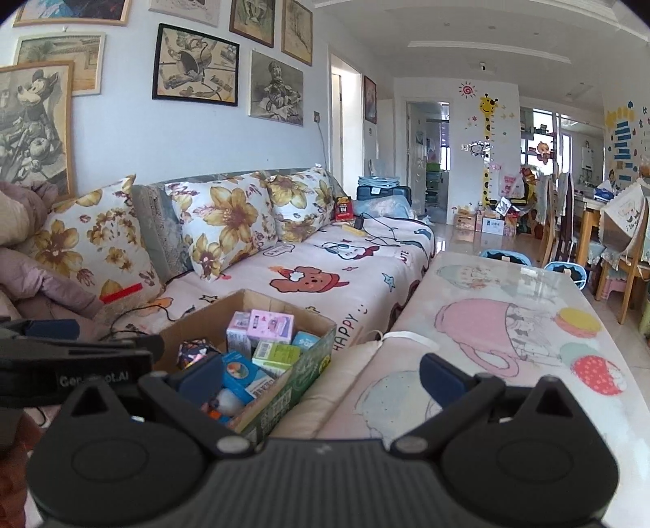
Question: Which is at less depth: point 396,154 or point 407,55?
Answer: point 407,55

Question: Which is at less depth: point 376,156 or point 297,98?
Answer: point 297,98

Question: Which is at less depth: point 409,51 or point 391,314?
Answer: point 391,314

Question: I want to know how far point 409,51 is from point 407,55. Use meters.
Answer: 0.11

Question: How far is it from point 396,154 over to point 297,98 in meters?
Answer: 2.53

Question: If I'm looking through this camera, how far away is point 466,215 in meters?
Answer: 3.63

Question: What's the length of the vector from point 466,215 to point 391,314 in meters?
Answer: 3.23

